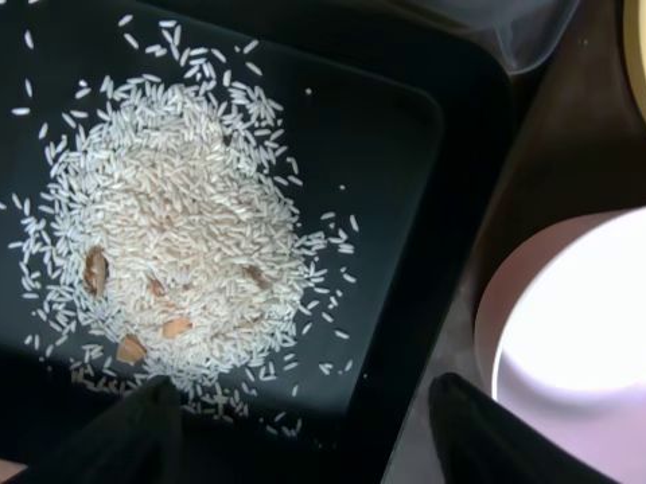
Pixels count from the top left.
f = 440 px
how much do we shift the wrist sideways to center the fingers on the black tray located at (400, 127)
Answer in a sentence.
The sideways correction needed to align the end effector with the black tray located at (400, 127) is 42 millimeters right.
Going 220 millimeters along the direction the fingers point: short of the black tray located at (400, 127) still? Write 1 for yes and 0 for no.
0
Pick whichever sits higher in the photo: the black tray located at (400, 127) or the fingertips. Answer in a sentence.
The black tray located at (400, 127) is higher in the photo.
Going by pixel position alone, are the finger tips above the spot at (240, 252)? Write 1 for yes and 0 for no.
0.
